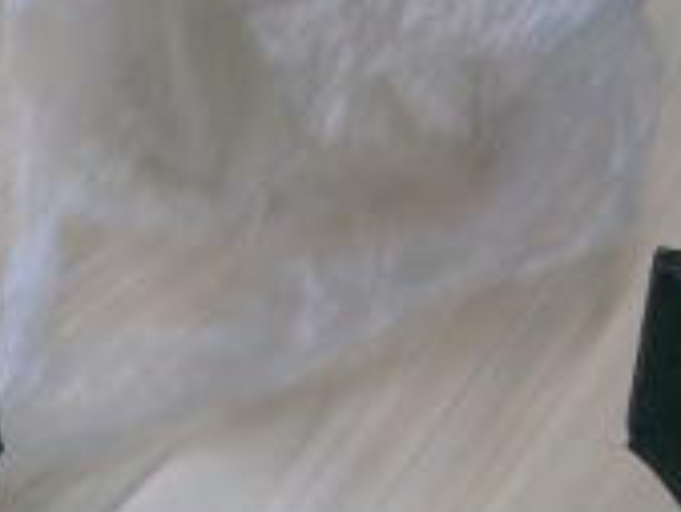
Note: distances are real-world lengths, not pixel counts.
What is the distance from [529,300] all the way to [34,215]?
0.476 feet

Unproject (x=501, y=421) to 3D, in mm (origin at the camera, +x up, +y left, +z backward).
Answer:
(-42, -40, -232)

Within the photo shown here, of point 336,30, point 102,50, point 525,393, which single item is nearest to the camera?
point 336,30

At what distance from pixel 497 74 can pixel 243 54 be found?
0.052 metres

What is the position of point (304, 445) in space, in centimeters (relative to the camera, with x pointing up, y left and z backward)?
(-4.6, 0.9, -21.6)

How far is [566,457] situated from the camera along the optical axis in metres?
0.229

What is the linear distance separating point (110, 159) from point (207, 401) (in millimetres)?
72

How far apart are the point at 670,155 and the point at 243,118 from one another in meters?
0.184

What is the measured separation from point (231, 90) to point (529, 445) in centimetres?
11.7

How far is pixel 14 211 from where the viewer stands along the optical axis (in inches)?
9.67

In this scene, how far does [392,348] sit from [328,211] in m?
0.056

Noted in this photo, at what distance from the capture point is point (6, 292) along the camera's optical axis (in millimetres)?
227

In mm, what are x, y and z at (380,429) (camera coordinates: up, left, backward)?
(-43, -9, -223)

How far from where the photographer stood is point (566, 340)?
254 mm

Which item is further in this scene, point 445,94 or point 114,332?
point 114,332

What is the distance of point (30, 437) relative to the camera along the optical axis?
0.202m

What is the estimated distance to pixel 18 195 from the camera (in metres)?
0.248

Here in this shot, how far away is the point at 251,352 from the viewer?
0.228 m

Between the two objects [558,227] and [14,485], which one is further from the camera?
[558,227]

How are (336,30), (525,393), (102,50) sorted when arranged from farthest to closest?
(525,393) > (102,50) > (336,30)

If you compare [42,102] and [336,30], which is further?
[42,102]

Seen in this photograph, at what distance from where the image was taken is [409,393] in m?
0.232

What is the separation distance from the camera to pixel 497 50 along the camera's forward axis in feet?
0.592
